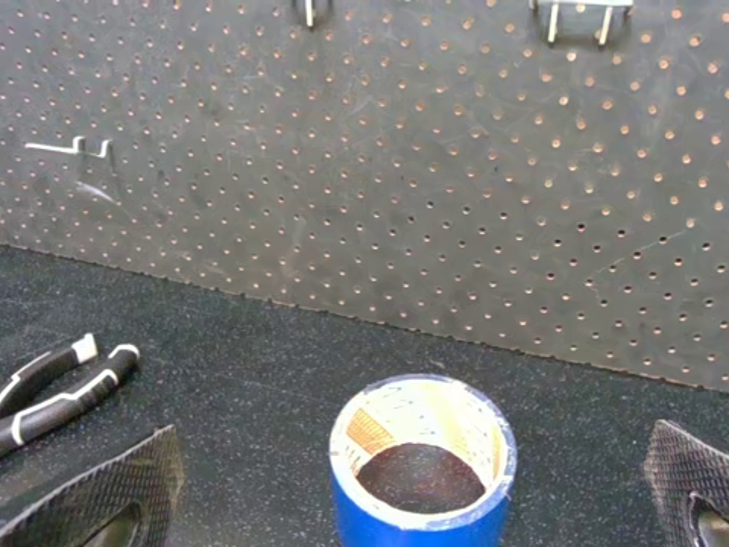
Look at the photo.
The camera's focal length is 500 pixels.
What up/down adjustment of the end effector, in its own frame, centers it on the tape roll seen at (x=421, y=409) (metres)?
0.127 down
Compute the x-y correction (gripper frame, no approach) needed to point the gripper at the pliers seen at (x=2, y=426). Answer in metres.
0.234 left and 0.129 down
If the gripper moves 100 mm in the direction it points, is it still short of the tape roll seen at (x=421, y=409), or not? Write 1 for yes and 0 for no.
1
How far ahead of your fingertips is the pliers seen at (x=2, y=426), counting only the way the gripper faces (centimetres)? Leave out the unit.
12.6
